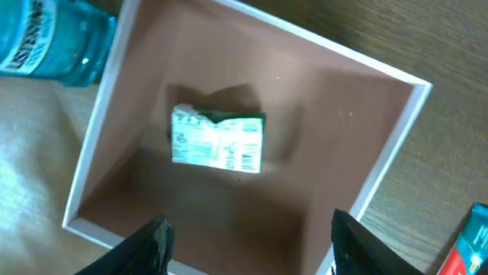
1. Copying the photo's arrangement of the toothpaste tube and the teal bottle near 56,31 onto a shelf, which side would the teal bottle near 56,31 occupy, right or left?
left
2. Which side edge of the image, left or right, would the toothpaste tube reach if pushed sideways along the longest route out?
left
